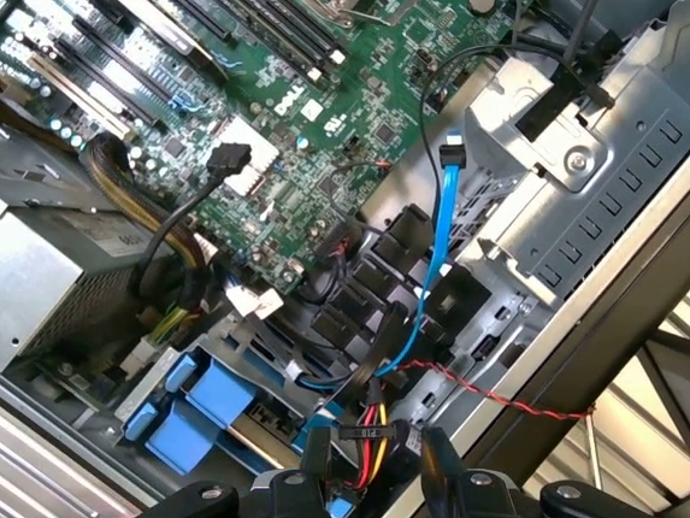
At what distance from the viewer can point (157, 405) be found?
0.784 ft

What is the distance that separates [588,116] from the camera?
288mm

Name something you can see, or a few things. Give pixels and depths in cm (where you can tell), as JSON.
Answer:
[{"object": "grey metal cage", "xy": [607, 172], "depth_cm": 29.0}, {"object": "blue data cable", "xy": [442, 245]}]

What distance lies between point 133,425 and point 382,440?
12.0 cm

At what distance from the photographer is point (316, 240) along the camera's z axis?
0.367m

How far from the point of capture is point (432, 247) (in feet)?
0.974

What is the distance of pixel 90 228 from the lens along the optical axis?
268mm

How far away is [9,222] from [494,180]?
0.292 m

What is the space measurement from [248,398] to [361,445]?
63mm

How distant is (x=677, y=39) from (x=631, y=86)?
3.2cm

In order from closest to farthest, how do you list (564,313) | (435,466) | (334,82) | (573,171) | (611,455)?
(435,466), (564,313), (573,171), (334,82), (611,455)

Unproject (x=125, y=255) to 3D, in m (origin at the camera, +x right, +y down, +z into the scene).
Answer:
(-0.126, -0.002, 0.271)

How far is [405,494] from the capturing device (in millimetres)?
226

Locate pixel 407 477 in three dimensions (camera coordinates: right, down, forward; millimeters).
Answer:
(33, 114, 245)

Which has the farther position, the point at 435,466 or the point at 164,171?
the point at 164,171

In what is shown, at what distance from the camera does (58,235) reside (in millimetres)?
227

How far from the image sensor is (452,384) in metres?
0.285

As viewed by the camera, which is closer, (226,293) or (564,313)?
(564,313)
